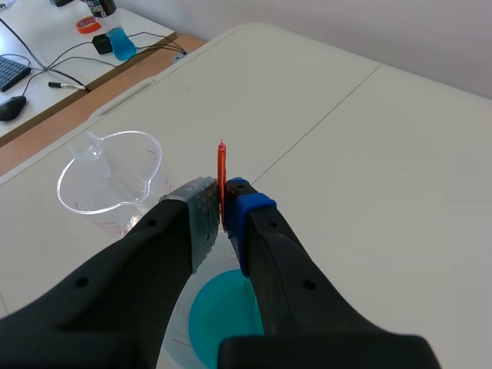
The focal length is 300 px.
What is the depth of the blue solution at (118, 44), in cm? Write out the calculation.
Real span ≈ 5.7 cm
Edges: (113, 48), (128, 38)
Span in the image = √((128 - 113)² + (48 - 38)²) = 18 px
Depth = focal length × real span / span in the image = 300 × 5.7 / 18 = 95.0 cm
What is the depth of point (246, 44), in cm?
50.2
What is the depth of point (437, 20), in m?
0.468
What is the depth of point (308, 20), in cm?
63.6
